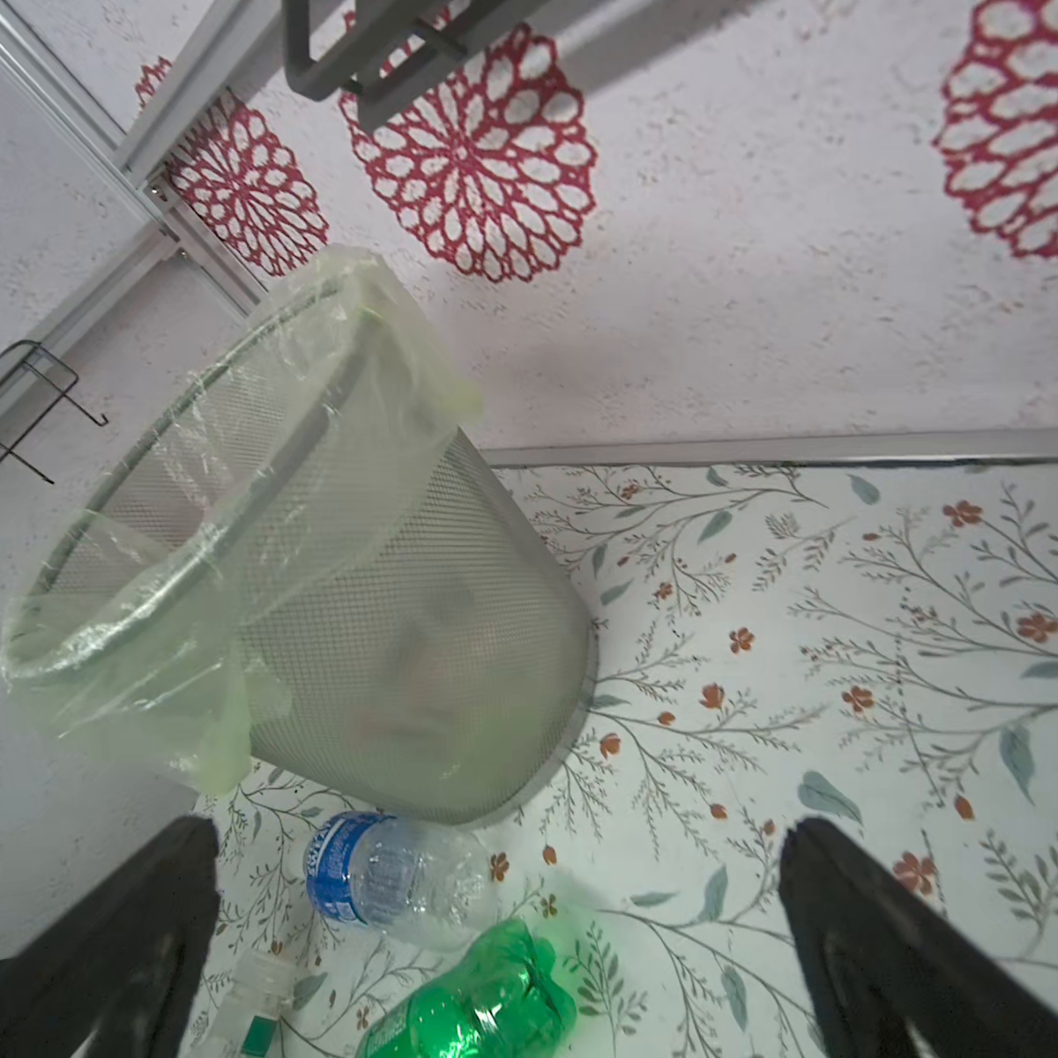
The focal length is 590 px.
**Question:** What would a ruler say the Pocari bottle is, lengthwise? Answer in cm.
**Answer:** 13.4

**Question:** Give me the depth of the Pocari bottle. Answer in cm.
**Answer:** 38.4

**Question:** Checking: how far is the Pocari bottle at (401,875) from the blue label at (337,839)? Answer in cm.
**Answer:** 5.3

